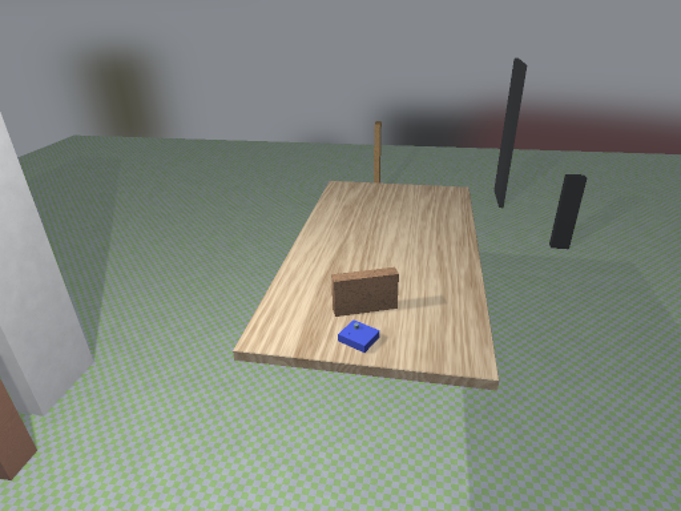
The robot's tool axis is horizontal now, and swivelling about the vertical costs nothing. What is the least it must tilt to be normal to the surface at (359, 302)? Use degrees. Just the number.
0

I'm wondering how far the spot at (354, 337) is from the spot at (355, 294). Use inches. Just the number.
4.5

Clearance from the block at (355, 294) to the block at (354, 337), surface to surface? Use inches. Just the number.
1.7

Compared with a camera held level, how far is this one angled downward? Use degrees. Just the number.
30

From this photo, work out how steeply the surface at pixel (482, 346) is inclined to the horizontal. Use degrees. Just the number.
0

